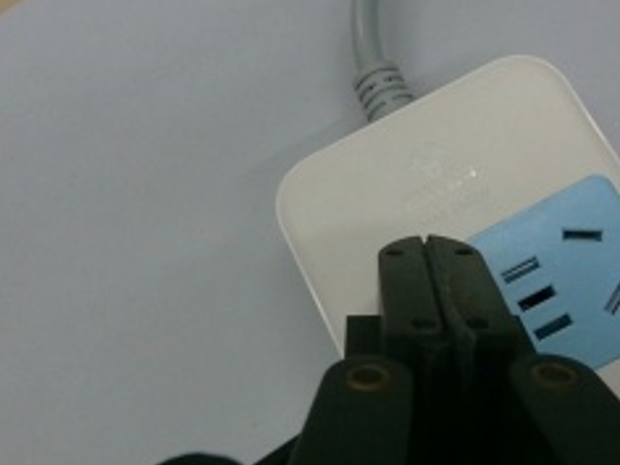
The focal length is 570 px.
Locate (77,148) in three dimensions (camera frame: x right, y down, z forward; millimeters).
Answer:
(-68, -25, 177)

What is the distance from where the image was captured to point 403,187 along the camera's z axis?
12.1cm

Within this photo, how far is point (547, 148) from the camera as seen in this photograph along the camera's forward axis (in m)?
0.115

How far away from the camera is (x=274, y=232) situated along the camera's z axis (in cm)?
15.7

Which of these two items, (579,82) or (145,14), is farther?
(145,14)

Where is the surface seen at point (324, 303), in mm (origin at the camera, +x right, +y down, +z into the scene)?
(3, 15, 119)

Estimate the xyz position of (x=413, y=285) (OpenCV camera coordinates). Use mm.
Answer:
(16, 8, 86)

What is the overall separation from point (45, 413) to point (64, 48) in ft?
0.357

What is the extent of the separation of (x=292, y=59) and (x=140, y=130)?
0.161 ft

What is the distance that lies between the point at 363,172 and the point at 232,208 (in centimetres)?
5.0

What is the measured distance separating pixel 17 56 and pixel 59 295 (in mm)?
79

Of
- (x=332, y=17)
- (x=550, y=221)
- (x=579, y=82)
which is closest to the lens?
(x=550, y=221)

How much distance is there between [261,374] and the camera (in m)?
0.149

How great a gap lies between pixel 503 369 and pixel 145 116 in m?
0.136

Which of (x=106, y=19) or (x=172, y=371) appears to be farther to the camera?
(x=106, y=19)

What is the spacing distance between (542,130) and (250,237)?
81 mm

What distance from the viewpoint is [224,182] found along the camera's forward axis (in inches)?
6.45

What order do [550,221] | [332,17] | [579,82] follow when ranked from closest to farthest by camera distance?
1. [550,221]
2. [579,82]
3. [332,17]

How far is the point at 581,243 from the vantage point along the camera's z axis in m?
0.109

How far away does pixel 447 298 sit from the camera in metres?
0.082

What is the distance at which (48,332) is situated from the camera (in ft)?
0.544

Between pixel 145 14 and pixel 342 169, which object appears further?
pixel 145 14

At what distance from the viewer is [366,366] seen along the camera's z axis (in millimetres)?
72
